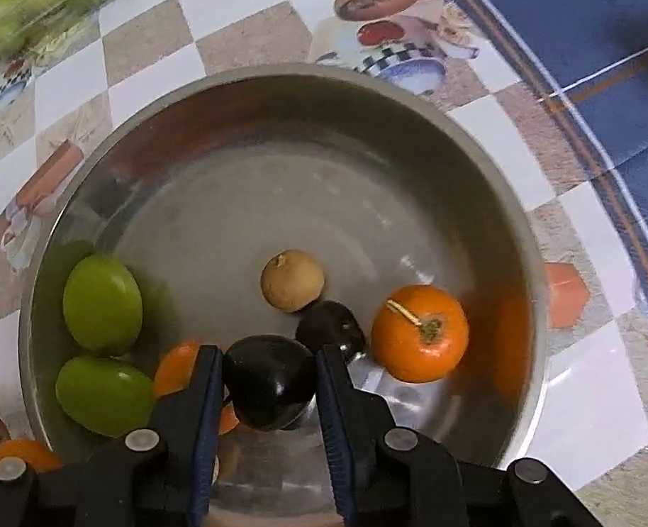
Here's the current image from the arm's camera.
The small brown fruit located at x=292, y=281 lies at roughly 6.8 inches from the camera.
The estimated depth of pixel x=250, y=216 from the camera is 8.1 inches.
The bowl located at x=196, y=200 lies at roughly 8.4 inches from the camera.
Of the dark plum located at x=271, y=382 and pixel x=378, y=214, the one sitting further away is pixel x=378, y=214.
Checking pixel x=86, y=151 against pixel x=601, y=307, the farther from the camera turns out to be pixel x=86, y=151.
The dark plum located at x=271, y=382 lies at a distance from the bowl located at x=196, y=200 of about 5.1 inches.
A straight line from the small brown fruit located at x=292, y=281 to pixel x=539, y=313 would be 3.8 inches long.
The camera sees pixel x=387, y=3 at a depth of 8.9 inches.
